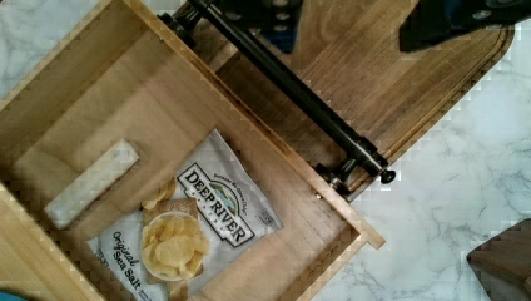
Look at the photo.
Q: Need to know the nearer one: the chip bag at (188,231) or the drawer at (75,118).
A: I'd say the chip bag.
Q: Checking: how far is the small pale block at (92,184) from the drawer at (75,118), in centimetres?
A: I get 9.5 centimetres.
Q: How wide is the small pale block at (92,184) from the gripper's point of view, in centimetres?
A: That'd be about 3.0 centimetres.
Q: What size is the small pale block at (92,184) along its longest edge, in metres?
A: 0.116 metres, roughly.
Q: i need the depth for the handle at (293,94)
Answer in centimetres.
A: Maybe 38.9 centimetres.
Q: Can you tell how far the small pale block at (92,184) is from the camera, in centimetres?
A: Its depth is about 41.9 centimetres.
